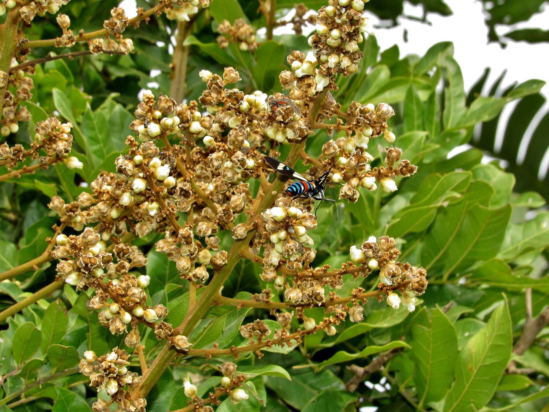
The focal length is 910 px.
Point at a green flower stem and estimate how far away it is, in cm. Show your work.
Pixel: (226, 269)
Edge pixels: (143, 396), (327, 91)
Size in pixels = √((327 − 143)² + (396 − 91)²) = 356 px
True size ≈ 15.6 cm
Distance from the camera = focal length × true size ÷ size in pixels = 910 × 15.6 ÷ 356 = 39.9 cm
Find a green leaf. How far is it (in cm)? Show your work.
Pixel: (433, 355)
Edge pixels: (433, 309), (433, 401)
Size in pixels = 401 − 309 = 92 px
True size ≈ 5.0 cm
Distance from the camera = focal length × true size ÷ size in pixels = 910 × 5.0 ÷ 92 = 49.5 cm
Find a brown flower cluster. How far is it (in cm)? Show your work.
Pixel: (237, 35)
Edge pixels: (217, 28), (256, 41)
Size in pixels = √((256 − 217)² + (41 − 28)²) = 41 px
True size ≈ 2.7 cm
Distance from the camera = focal length × true size ÷ size in pixels = 910 × 2.7 ÷ 41 = 59.9 cm
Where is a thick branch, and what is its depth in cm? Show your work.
Pixel: (97, 32)
Edge pixels: (21, 47), (165, 5)
Size in pixels = √((165 − 21)² + (47 − 5)²) = 150 px
True size ≈ 7.4 cm
Distance from the camera = focal length × true size ÷ size in pixels = 910 × 7.4 ÷ 150 = 44.9 cm
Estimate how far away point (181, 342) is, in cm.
39.1
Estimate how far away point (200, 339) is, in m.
0.422
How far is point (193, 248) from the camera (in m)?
0.394
